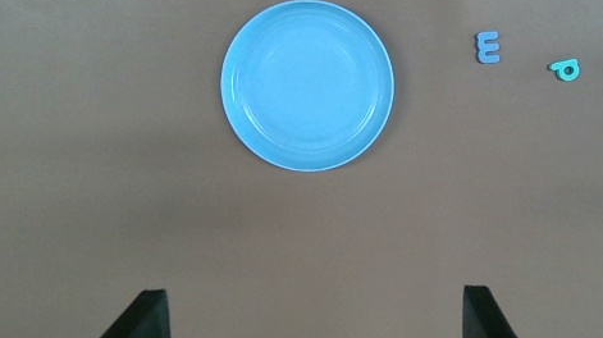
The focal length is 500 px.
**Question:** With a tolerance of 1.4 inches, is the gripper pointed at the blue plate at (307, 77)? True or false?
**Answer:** false

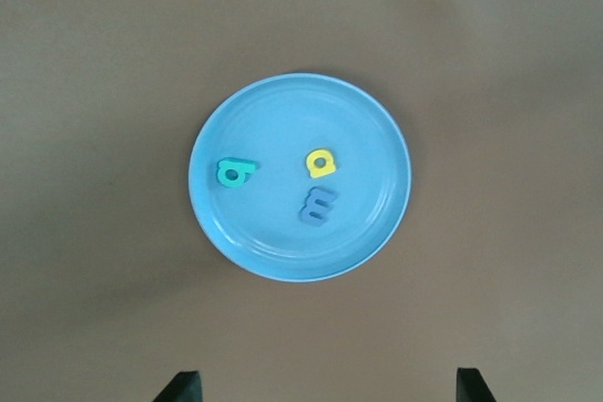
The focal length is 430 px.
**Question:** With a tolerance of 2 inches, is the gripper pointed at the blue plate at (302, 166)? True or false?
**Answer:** false

